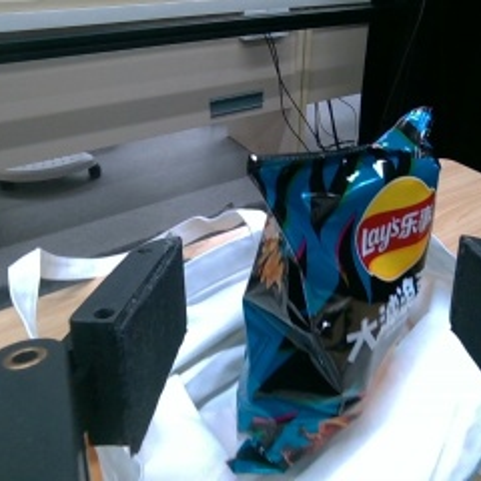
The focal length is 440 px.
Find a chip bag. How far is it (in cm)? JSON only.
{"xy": [331, 291], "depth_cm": 19.8}
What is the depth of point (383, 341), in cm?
24.0
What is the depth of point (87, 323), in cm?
6.7
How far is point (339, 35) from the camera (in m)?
1.67
